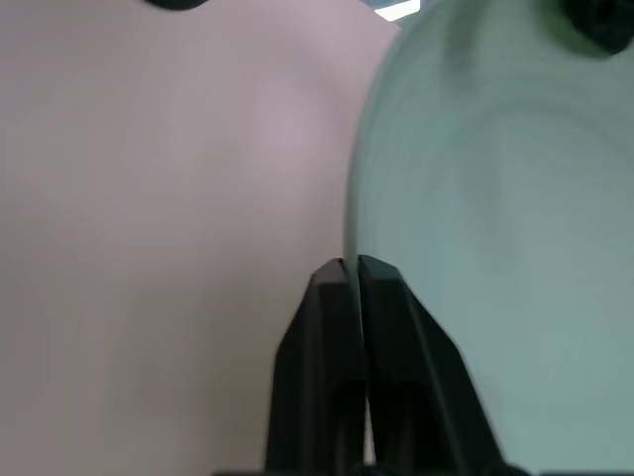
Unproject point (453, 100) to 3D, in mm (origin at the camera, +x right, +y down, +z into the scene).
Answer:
(46, -46, 128)

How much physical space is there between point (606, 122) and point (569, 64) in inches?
1.14

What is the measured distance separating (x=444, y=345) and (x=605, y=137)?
13.4 cm

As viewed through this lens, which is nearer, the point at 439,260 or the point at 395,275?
the point at 395,275

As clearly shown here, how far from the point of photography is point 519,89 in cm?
13.7

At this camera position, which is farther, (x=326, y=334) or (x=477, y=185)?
(x=477, y=185)

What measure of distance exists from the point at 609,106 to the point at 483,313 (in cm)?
9.7

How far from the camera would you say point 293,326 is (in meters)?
0.073

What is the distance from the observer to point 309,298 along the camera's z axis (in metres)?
0.078

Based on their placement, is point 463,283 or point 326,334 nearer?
point 326,334

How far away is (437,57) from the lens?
0.394 ft

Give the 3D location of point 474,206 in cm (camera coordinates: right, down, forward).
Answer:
(5.4, -1.1, 13.1)

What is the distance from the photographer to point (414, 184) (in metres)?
0.122

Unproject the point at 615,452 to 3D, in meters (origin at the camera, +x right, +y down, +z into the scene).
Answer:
(0.102, 0.071, 0.131)

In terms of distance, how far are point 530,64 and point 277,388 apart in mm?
138

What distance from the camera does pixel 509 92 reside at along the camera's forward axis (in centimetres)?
13.6

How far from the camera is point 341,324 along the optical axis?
0.073 m

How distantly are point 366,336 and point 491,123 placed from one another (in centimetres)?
9.9

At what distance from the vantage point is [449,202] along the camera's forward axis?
0.127 m

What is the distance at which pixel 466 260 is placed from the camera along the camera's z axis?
12.6 centimetres

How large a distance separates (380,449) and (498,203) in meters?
0.097
